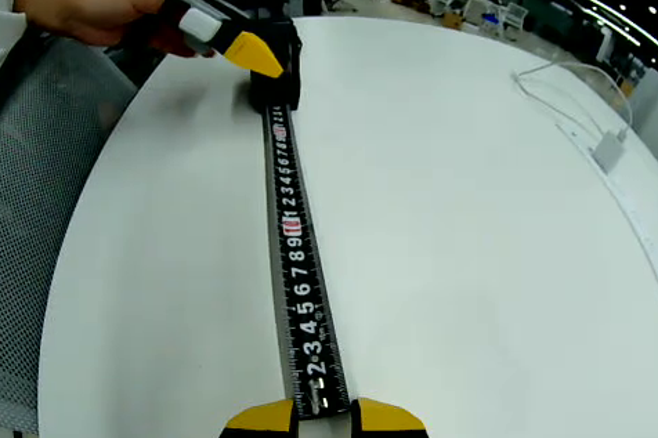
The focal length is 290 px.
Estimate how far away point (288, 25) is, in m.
0.193
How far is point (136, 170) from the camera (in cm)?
19.8
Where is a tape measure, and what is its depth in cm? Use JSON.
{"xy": [308, 341], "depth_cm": 12.6}
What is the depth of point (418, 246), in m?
0.172
